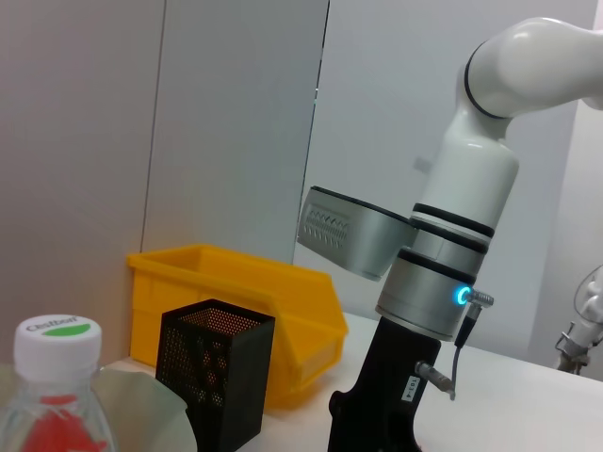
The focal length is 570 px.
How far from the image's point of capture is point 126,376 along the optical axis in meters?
0.479

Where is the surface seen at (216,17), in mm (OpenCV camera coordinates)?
(-94, -250, 684)

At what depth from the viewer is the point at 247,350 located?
0.472m

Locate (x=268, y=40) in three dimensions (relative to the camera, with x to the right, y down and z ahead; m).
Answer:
(-0.038, -0.261, 0.802)

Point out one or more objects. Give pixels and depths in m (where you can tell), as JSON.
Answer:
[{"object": "trash can", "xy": [239, 282]}, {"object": "bottle cap", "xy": [57, 336], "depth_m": 0.222}, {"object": "pen holder", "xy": [216, 376], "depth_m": 0.457}]

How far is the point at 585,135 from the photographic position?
2466mm

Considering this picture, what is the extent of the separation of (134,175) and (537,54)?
1.320 ft

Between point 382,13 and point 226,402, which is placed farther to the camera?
point 382,13

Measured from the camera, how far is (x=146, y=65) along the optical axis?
0.592m

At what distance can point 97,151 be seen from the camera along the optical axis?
554 mm

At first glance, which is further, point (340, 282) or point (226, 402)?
point (340, 282)

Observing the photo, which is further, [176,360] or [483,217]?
[176,360]

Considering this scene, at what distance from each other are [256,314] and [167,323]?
0.083 m

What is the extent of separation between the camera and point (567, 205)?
251.4 centimetres

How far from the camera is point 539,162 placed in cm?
86.2

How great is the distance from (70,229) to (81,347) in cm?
34.6

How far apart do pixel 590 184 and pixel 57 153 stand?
8.041ft

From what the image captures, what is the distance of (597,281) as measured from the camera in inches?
76.31
